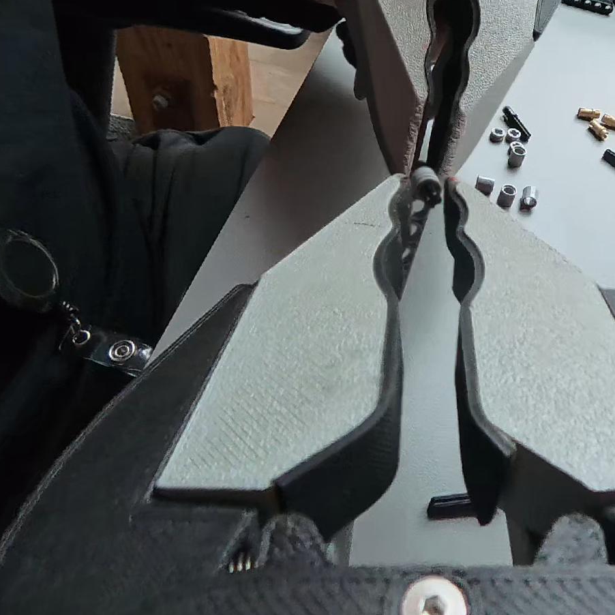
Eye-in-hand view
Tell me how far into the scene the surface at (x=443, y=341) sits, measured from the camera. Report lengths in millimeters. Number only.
202
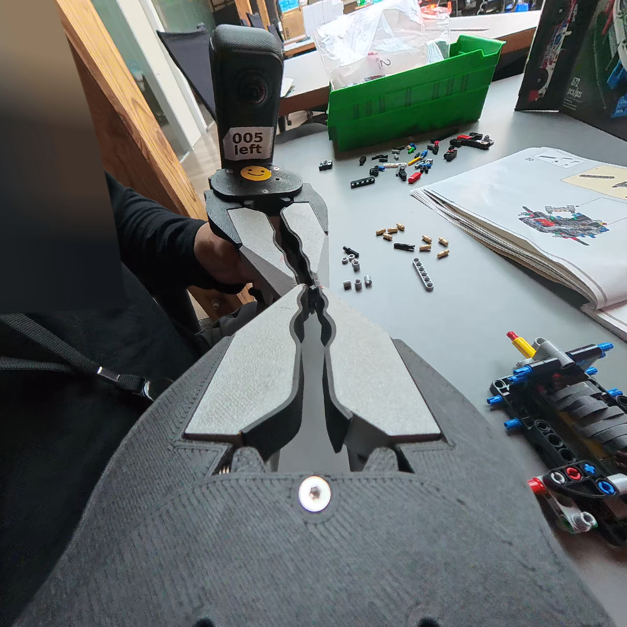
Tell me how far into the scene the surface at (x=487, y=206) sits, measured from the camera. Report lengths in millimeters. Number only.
314
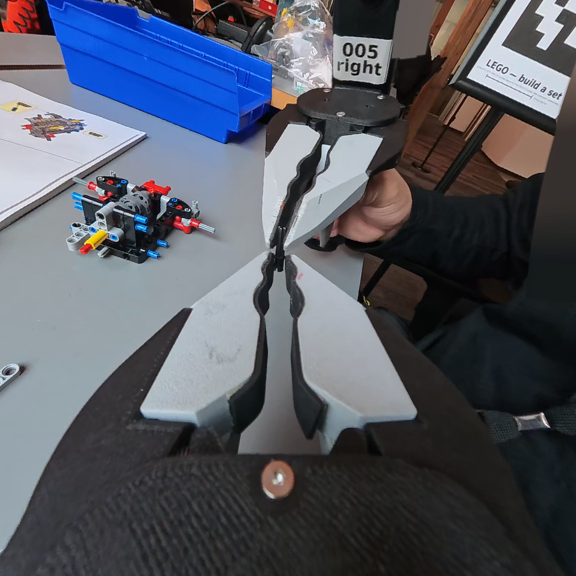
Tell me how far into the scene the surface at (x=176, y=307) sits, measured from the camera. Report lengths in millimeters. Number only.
209
